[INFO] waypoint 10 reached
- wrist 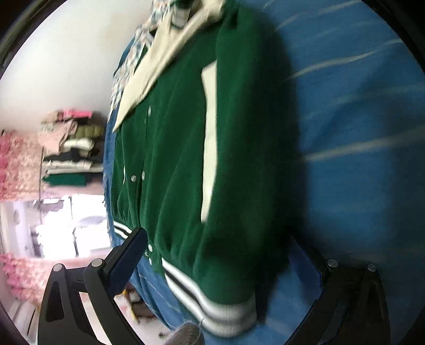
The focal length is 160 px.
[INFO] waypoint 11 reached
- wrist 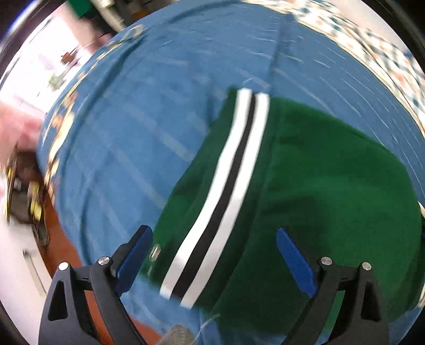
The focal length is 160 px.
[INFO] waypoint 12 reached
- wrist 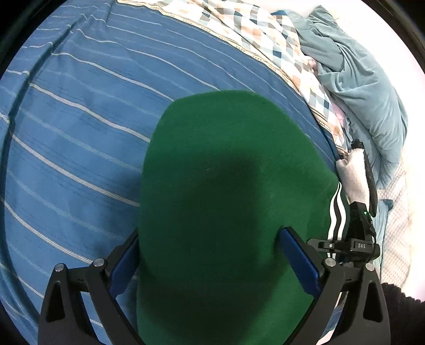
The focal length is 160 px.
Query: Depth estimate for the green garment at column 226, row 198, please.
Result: 9.7 centimeters
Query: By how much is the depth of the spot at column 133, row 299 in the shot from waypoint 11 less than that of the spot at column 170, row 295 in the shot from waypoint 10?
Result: 5.1 centimeters
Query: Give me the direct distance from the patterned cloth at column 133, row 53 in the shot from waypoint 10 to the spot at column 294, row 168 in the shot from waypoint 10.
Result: 89.0 centimeters
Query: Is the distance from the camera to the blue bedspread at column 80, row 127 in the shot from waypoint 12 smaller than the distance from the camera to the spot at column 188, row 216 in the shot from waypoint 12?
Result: nope
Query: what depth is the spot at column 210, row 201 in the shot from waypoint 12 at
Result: 9.3 centimeters
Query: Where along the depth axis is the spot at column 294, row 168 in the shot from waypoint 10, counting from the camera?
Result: 9.4 centimeters
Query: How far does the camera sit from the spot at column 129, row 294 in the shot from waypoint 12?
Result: 10.9 centimeters
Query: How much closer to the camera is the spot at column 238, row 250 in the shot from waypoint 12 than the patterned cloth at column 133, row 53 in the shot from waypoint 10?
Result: 45.5 centimeters
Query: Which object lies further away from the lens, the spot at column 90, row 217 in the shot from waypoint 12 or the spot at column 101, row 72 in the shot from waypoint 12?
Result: the spot at column 101, row 72 in the shot from waypoint 12
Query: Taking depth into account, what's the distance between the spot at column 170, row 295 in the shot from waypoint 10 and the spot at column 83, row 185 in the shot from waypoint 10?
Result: 196.7 centimeters
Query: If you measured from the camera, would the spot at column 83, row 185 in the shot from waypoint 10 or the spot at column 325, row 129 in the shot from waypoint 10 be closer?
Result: the spot at column 325, row 129 in the shot from waypoint 10
